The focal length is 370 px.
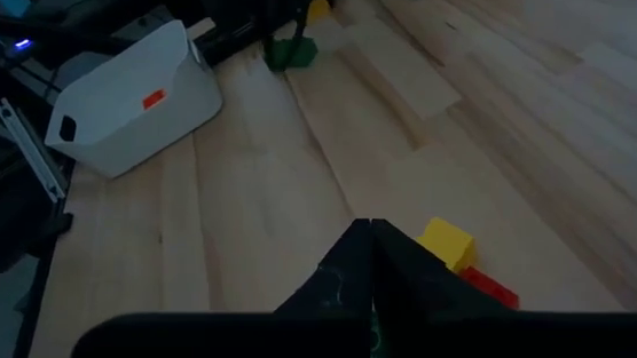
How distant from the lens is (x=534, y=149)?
0.270m

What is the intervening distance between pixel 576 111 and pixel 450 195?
0.117m

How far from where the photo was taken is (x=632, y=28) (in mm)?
294

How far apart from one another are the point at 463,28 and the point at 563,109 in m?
0.151

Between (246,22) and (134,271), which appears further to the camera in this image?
(246,22)

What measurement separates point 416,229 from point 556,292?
9.6cm

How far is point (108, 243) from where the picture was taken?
41.7 cm

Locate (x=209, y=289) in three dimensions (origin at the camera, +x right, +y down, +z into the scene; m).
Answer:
(-0.092, 0.094, 0.322)

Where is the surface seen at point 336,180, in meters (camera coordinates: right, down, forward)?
(0.016, 0.001, 0.334)

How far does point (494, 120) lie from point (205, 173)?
0.975ft

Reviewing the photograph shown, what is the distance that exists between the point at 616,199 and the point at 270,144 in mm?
300

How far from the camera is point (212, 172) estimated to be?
41.4cm

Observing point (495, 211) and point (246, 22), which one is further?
point (246, 22)

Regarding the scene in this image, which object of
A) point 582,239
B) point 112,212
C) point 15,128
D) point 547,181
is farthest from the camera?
point 15,128

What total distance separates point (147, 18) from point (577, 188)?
0.911m

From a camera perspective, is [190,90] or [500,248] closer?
[500,248]

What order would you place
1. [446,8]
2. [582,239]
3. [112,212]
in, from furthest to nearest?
[112,212] → [446,8] → [582,239]

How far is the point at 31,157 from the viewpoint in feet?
1.681

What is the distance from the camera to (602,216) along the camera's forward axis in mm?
225

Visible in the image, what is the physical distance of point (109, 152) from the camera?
1.492 feet

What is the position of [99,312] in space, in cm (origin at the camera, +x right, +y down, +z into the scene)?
(-20.5, 12.5, 36.0)

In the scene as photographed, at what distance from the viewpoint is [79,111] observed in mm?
503

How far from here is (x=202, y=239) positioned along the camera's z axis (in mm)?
361
